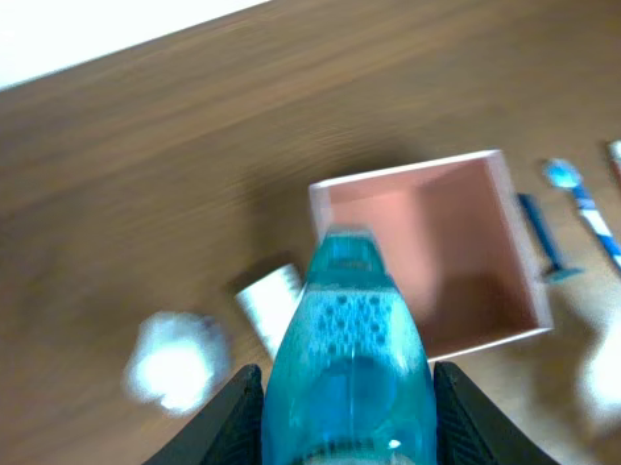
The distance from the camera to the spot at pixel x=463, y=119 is 54.2cm.
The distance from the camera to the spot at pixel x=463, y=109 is 54.5cm.
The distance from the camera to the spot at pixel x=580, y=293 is 49.3cm.
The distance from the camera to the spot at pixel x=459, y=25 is 57.2cm.
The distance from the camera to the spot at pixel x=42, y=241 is 50.9cm.
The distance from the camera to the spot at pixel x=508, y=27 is 57.2cm.
